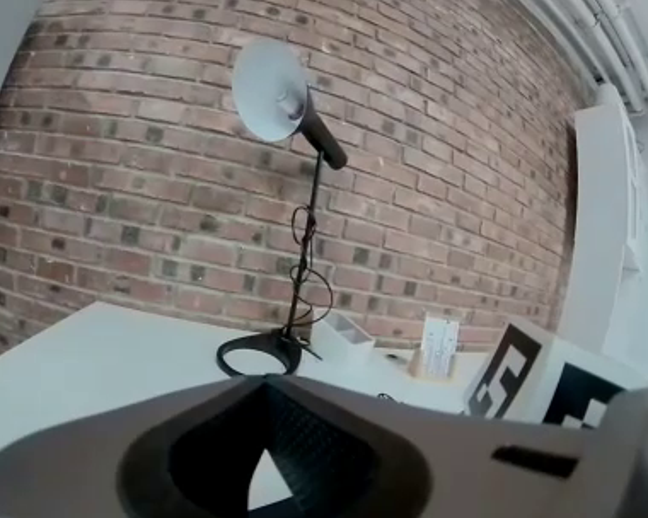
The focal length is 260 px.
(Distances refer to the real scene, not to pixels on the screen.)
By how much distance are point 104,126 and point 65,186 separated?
0.166 m

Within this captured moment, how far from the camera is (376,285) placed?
695mm

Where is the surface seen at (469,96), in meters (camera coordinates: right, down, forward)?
(0.525, -0.541, 0.772)

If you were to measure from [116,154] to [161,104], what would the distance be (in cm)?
15.2

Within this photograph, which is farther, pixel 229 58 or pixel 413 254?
pixel 413 254

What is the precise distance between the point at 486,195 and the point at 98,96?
1.160 m

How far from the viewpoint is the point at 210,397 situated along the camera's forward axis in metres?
0.077

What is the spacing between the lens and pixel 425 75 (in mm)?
694

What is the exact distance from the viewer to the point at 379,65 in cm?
63.1

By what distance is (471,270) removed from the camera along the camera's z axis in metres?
0.834

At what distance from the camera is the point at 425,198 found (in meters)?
0.726

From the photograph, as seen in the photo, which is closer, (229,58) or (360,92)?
(229,58)

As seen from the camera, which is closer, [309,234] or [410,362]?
[309,234]

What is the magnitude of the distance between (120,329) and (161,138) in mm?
413

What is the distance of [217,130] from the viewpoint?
49.7cm

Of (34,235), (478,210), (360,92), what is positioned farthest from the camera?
(478,210)

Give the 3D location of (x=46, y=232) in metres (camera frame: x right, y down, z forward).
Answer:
(-0.614, -0.057, 0.367)

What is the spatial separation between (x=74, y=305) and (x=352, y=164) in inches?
29.91

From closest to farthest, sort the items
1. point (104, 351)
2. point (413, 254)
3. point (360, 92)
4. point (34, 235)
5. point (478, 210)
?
point (104, 351)
point (34, 235)
point (360, 92)
point (413, 254)
point (478, 210)

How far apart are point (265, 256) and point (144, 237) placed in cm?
27.8

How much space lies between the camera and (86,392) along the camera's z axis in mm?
197

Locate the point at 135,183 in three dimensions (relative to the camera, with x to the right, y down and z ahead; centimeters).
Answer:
(-39.9, -16.7, 44.3)

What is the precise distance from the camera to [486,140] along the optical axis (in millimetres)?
815
